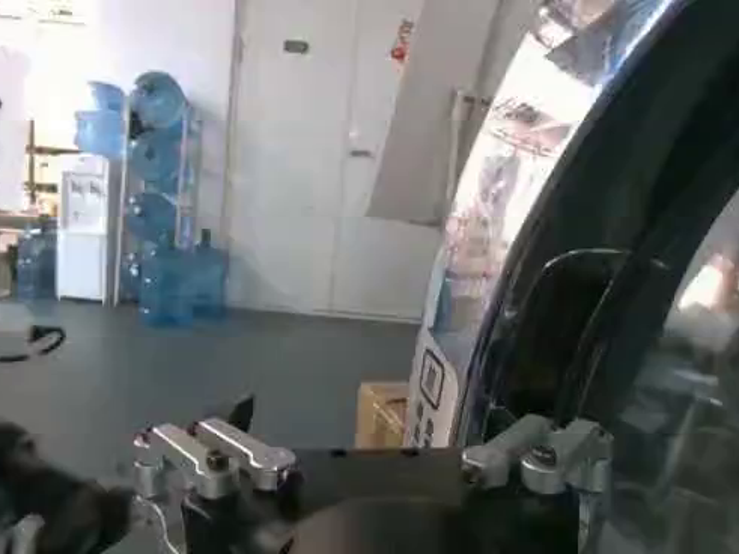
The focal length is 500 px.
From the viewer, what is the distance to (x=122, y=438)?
4.219 feet

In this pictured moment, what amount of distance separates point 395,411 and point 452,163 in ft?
2.265

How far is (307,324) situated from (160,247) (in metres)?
0.925

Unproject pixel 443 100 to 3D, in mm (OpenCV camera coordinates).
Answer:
(193, -466, 1334)

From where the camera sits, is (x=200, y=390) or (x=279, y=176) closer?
(x=200, y=390)

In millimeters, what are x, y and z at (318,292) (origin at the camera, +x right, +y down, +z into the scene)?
(-323, 100, 3110)

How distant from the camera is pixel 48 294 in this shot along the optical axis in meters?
2.713

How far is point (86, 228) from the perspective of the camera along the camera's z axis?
2.698m

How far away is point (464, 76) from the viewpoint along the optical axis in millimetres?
1331

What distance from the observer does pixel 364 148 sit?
3.049 meters

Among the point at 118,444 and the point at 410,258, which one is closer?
the point at 118,444

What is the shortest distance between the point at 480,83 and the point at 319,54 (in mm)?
1918

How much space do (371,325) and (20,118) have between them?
89.23 inches

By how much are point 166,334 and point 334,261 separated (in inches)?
44.79

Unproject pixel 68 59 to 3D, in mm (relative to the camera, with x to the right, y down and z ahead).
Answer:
(-1866, -1346, 2990)

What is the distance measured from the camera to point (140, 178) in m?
2.717

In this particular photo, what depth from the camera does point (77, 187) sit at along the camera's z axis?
2668mm

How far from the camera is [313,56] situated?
9.776 feet

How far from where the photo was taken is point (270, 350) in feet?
7.574

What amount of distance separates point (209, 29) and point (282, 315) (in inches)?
69.26

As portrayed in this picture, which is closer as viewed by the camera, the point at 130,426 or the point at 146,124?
the point at 130,426
